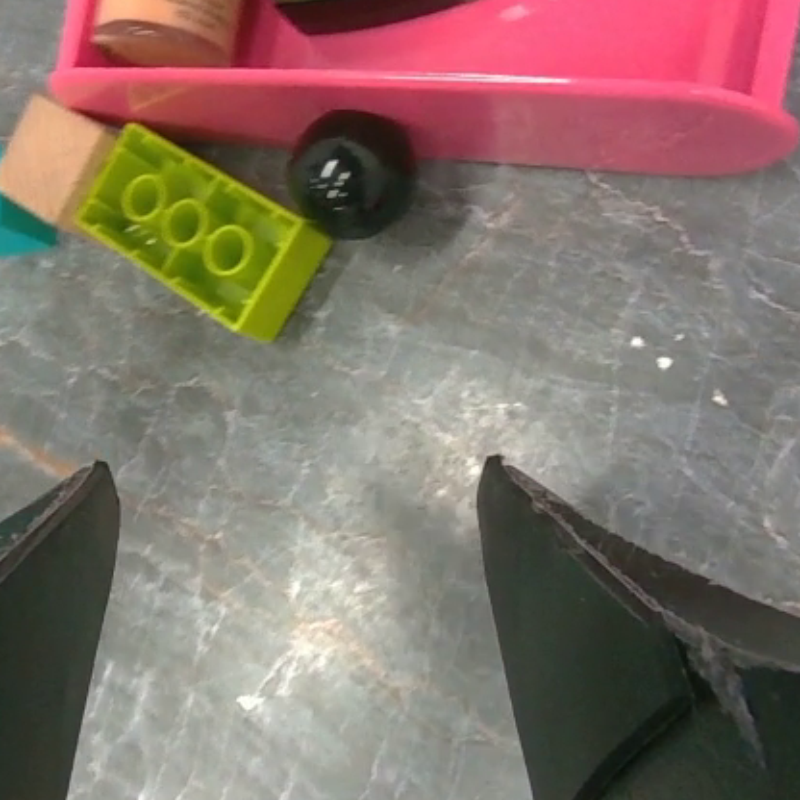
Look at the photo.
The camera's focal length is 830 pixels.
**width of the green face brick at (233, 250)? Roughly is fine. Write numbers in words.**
Three centimetres

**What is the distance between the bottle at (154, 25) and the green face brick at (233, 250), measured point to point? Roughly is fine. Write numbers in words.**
Six centimetres

